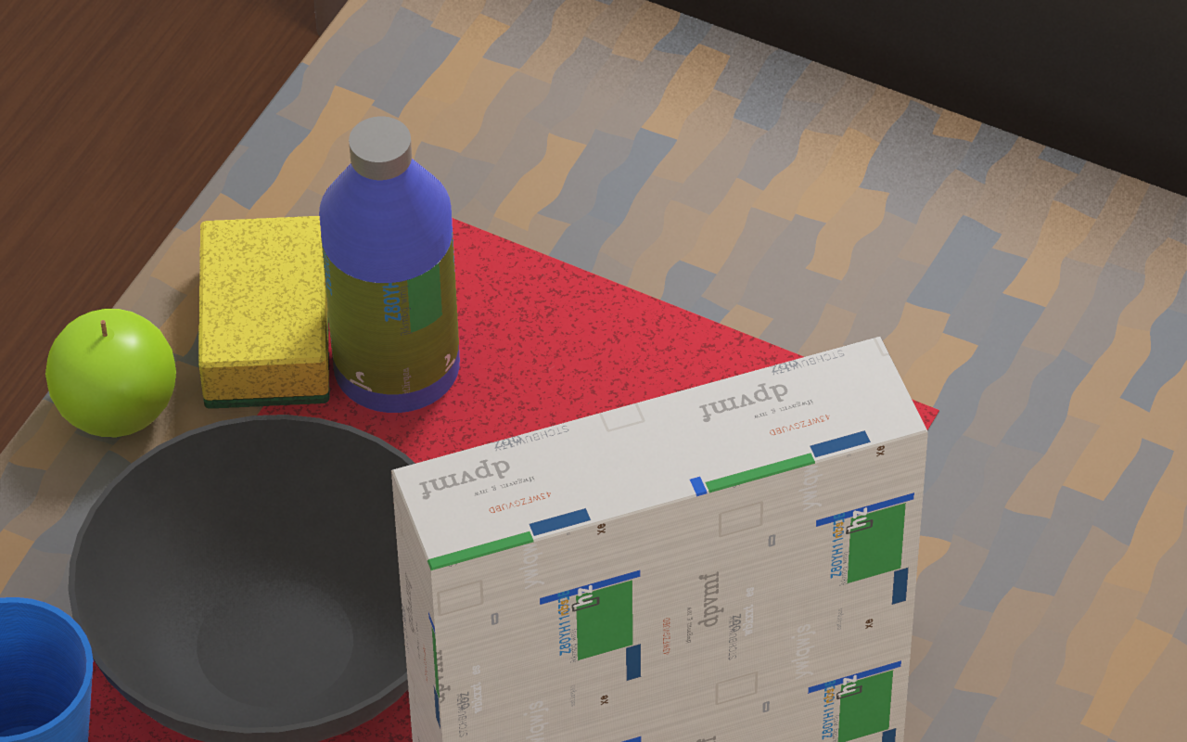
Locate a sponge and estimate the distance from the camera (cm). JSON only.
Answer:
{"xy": [262, 313], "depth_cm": 216.6}

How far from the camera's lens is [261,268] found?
2.185 meters

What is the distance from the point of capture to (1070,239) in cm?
224.0

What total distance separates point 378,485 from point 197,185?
3.464ft

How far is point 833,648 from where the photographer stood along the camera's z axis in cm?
189.9

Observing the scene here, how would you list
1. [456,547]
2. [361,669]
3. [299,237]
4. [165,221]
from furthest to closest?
[165,221], [299,237], [361,669], [456,547]

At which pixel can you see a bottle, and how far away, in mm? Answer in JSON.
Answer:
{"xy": [389, 274], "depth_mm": 2086}

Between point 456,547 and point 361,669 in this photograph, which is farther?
point 361,669

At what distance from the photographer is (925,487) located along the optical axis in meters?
2.137

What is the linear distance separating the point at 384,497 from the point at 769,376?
12.98 inches

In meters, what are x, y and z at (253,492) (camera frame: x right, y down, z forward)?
(-0.168, 0.060, 2.104)

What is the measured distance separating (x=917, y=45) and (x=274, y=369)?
0.448 metres

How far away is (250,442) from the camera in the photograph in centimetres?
209.4

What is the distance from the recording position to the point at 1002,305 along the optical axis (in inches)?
87.09

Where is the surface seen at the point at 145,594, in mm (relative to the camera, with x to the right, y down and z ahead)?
(-219, 109, 2077)

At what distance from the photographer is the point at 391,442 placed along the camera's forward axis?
2.158m

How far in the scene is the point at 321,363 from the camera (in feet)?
7.049

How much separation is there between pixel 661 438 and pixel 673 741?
18.1cm

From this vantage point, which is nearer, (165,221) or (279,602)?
(279,602)
